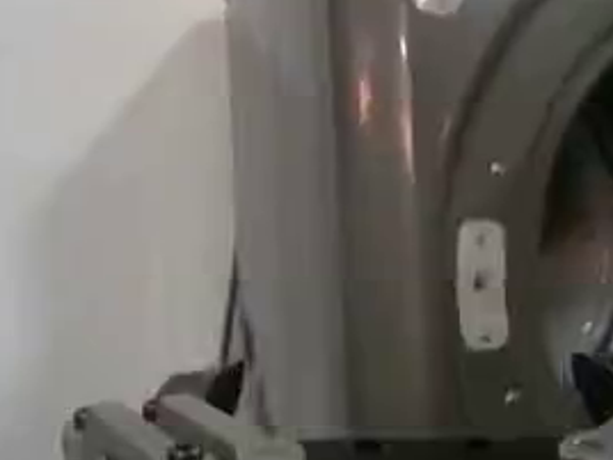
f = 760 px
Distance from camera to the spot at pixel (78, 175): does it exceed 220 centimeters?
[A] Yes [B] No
B
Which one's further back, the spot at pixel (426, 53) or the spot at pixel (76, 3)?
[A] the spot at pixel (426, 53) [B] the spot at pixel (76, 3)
B
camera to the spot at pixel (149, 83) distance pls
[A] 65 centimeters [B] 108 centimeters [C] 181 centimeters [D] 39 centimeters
B
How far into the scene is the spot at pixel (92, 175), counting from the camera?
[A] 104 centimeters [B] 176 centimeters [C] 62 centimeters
A
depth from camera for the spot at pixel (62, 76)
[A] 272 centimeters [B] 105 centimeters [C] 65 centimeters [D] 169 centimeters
B
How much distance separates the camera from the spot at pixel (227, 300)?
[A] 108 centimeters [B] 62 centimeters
A
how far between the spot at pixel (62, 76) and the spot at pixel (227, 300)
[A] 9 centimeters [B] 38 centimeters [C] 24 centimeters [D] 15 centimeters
B
